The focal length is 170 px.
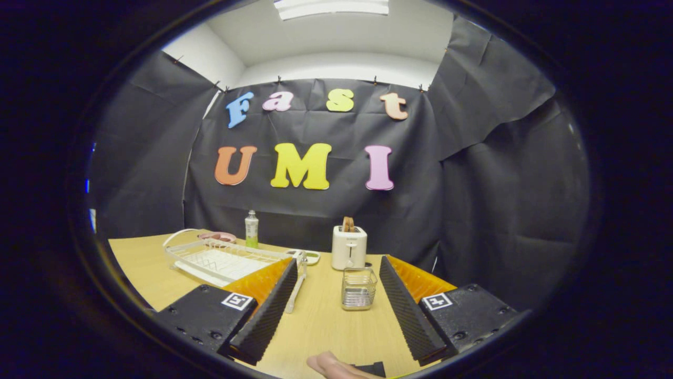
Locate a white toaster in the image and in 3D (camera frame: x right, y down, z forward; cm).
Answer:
(348,247), at (2.4, 21.4, 56.3)

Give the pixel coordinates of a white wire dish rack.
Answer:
(226,260)

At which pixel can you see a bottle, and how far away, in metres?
(252,230), 0.643 metres

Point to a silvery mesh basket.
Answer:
(358, 287)

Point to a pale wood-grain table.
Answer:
(326, 326)

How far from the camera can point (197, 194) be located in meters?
0.884

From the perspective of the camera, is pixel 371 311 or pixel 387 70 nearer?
pixel 371 311

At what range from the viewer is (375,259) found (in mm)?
724

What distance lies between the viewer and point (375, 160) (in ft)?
3.182

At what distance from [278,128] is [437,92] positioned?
1166 mm

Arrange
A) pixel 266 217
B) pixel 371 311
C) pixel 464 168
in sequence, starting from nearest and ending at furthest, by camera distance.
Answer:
pixel 371 311, pixel 464 168, pixel 266 217

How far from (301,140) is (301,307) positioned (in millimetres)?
973

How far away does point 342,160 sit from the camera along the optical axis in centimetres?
97.3

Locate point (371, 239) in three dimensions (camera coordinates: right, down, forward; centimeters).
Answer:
(17.4, 29.9, 92.1)

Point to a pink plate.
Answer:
[218, 237]

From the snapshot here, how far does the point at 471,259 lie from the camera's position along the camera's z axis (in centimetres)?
54.1

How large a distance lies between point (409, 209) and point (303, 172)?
0.666 m

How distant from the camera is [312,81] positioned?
102.7cm

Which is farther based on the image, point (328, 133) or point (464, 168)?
point (328, 133)

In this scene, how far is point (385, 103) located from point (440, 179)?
708 mm

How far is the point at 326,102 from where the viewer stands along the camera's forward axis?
101.2cm

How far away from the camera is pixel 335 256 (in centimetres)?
58.2

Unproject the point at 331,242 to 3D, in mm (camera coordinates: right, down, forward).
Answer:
(-55, 310, 909)
